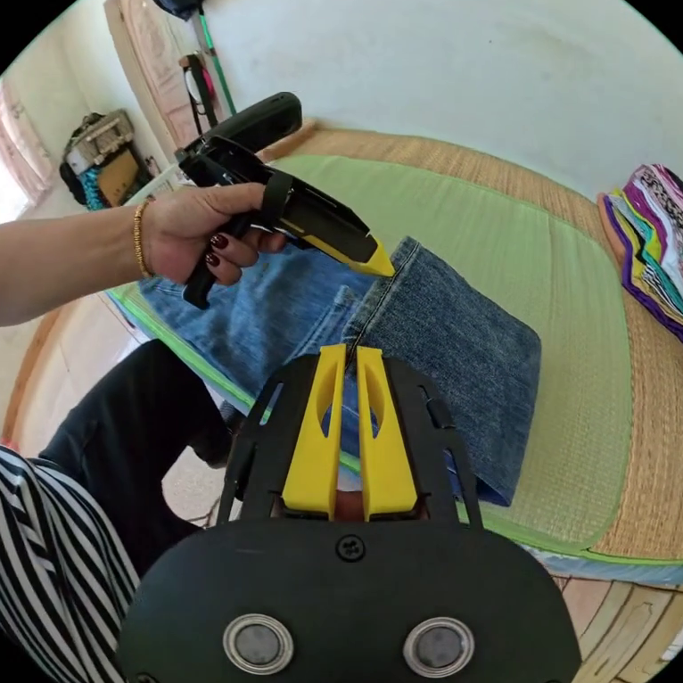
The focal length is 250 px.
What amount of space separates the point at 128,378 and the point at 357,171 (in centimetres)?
103.0

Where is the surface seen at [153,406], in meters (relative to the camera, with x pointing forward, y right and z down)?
(0.474, -0.438, 0.142)

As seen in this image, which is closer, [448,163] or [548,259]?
[548,259]

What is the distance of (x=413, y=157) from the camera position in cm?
90.7

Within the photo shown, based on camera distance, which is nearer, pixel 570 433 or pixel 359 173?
pixel 570 433

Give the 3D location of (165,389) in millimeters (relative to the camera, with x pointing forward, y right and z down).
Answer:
(519, -433, 109)

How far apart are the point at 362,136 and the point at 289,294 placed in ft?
3.69

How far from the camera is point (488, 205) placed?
70.6 centimetres

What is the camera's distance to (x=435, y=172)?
0.83 meters

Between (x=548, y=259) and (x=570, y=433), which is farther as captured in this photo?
(x=548, y=259)

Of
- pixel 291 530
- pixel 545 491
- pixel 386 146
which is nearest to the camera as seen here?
pixel 291 530

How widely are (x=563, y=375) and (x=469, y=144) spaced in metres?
1.17

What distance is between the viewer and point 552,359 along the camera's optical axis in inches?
16.98

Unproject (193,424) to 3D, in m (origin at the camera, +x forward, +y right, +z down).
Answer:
(0.578, -0.399, 0.215)

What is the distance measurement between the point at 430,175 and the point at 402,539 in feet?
3.57

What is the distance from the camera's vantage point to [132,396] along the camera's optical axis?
444 millimetres

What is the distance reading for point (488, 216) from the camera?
0.68m

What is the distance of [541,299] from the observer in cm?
51.5

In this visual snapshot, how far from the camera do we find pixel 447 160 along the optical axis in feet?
2.90

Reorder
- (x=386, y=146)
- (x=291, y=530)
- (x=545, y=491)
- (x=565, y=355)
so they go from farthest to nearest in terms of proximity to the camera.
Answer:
(x=386, y=146), (x=565, y=355), (x=545, y=491), (x=291, y=530)

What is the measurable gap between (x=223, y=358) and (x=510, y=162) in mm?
1458

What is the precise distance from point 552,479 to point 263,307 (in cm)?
69.1

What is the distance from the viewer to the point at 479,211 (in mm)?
692
